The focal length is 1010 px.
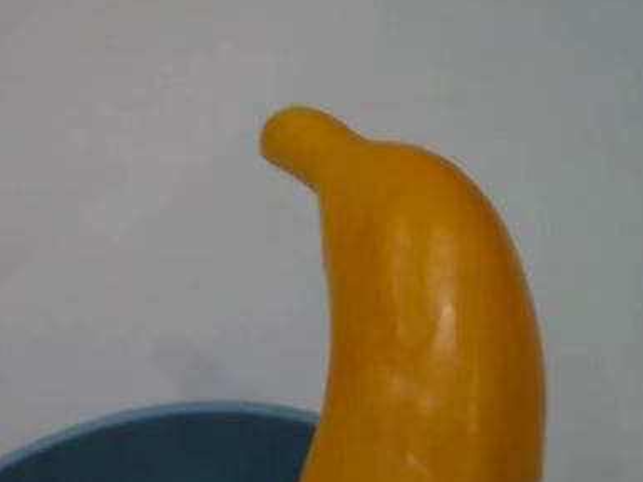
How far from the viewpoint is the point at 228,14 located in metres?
0.49

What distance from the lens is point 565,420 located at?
294 mm

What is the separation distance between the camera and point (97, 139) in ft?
1.40

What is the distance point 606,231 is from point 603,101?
0.08 m

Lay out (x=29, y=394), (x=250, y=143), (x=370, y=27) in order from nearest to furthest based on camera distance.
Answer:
(x=29, y=394) → (x=250, y=143) → (x=370, y=27)

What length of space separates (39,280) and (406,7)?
0.706ft

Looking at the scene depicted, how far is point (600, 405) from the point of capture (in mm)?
296

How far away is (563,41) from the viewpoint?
17.14 inches

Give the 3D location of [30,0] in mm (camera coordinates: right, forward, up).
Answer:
(-150, 524, 124)

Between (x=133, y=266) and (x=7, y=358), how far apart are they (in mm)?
53

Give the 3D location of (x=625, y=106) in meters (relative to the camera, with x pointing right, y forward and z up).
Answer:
(0.119, 0.397, 0.053)

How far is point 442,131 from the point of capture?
1.315 feet

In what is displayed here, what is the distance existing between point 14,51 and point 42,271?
0.16 meters

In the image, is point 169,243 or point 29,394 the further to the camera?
point 169,243

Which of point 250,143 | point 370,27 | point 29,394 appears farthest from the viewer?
point 370,27

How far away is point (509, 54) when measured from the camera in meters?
0.43

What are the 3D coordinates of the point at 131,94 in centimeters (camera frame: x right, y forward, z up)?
(-8.4, 44.8, 6.5)

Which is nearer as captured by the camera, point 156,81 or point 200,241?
point 200,241

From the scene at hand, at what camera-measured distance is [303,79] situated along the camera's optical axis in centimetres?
44.0

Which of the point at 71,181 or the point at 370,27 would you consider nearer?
the point at 71,181

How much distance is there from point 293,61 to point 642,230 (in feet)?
0.59

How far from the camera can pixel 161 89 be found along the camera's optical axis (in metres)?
0.45

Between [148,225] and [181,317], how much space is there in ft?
0.17
